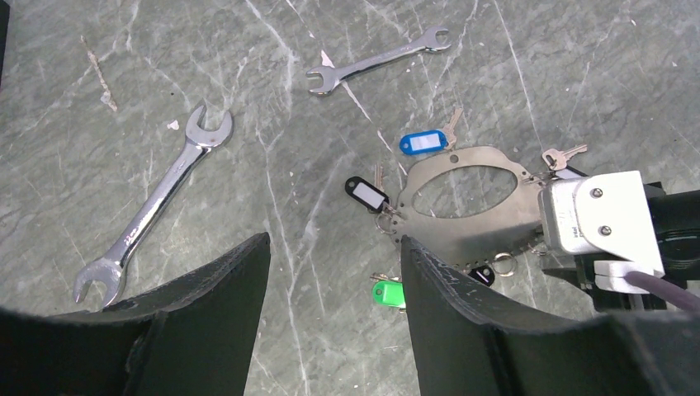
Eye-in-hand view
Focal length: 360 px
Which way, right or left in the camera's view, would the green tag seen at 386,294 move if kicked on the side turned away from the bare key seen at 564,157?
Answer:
right
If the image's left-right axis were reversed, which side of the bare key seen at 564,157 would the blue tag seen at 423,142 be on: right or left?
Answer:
right
